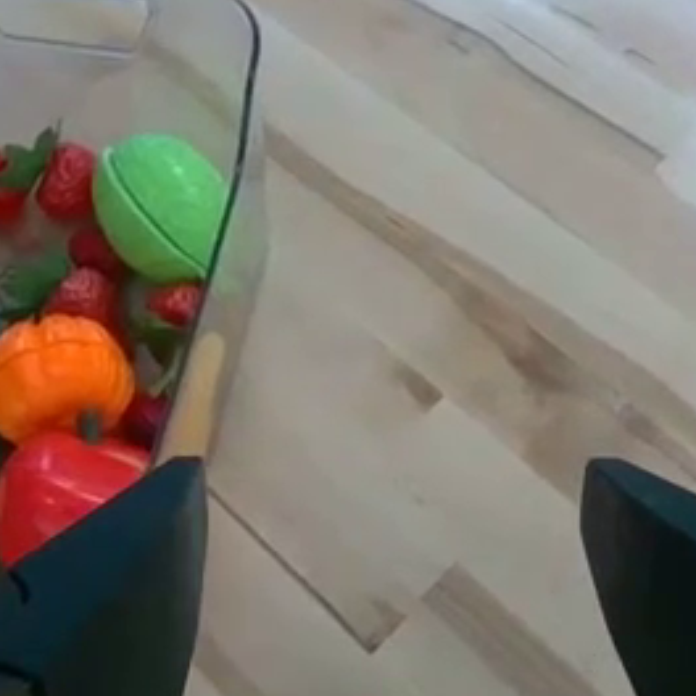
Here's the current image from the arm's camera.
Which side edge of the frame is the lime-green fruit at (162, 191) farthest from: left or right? Right
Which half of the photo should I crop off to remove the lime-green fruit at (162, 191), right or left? Left
